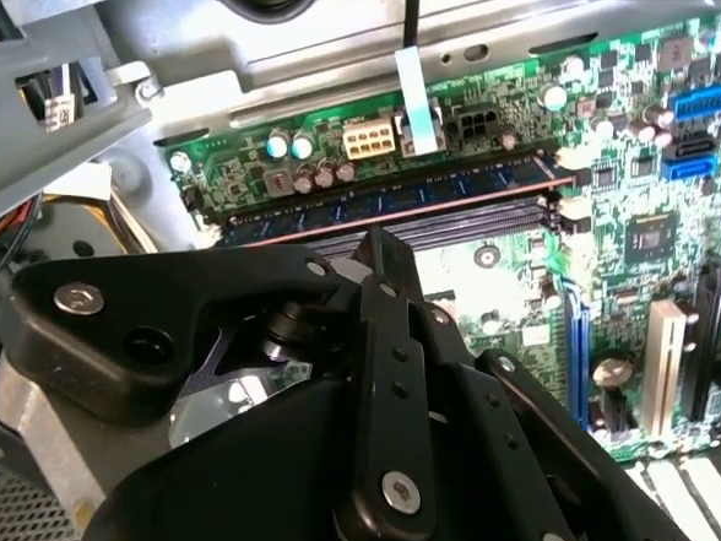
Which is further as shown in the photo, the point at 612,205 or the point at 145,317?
the point at 612,205

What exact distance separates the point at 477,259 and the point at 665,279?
9.1 cm

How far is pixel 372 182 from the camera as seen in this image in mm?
199

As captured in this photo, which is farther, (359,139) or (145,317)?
(359,139)

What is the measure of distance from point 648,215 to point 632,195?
1.3cm

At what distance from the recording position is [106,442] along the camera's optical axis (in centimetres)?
6.4

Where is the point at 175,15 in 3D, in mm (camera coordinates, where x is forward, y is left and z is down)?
(186, 71, -98)

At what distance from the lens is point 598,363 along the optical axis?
0.25 meters

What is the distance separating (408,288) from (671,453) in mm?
259

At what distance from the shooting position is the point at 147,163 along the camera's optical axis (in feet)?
0.70

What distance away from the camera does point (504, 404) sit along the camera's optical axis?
0.09m

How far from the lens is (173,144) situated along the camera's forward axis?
0.20m

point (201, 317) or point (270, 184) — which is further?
point (270, 184)

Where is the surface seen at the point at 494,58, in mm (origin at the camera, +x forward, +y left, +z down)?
(186, -52, -82)

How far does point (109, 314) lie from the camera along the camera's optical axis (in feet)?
0.23

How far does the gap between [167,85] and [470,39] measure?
0.401 ft

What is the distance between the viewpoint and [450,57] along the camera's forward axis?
0.19m

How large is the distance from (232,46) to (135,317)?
155 mm

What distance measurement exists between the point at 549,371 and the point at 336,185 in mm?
153

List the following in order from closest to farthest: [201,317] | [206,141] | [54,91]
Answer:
[201,317] < [54,91] < [206,141]

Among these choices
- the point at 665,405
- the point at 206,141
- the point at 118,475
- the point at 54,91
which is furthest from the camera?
the point at 665,405

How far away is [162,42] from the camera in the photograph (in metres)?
0.19

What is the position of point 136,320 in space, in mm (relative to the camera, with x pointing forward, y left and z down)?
(71, 33, 7)
